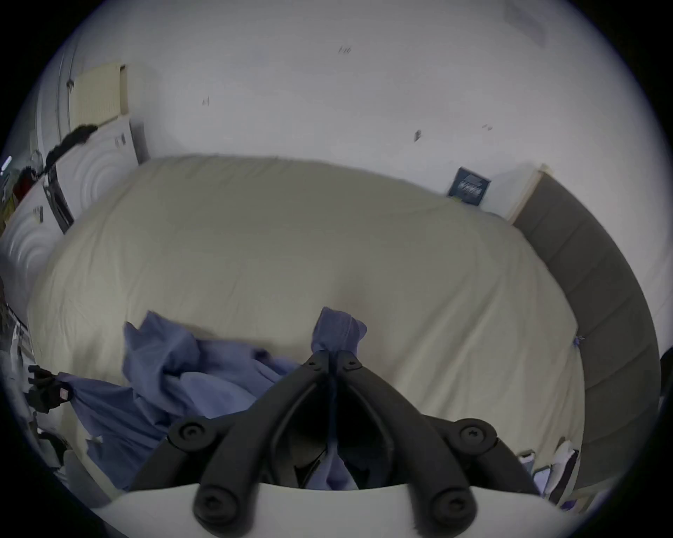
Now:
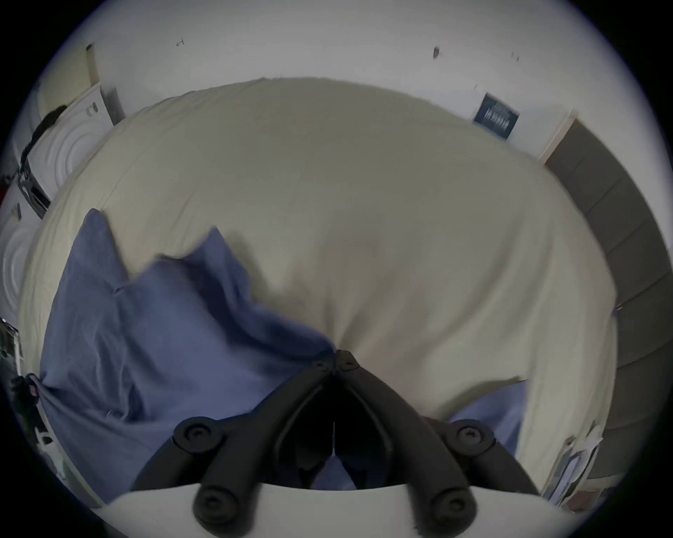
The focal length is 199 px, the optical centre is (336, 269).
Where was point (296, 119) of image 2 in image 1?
[301, 208]
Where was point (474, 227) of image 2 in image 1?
[428, 293]
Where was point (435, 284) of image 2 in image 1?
[388, 337]
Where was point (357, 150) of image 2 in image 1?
[344, 239]
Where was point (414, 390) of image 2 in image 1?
hidden
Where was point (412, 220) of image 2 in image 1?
[378, 295]
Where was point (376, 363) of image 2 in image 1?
hidden
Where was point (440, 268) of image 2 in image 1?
[393, 326]
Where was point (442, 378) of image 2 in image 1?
hidden
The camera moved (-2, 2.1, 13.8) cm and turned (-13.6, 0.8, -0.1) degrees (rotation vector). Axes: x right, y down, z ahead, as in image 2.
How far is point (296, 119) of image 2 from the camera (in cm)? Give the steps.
In image 1: (301, 208)
Lens distortion: too large to triangulate
Depth ≈ 32.3 cm
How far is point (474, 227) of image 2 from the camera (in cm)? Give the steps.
In image 1: (428, 293)
Lens distortion: too large to triangulate
Depth ≈ 23.9 cm
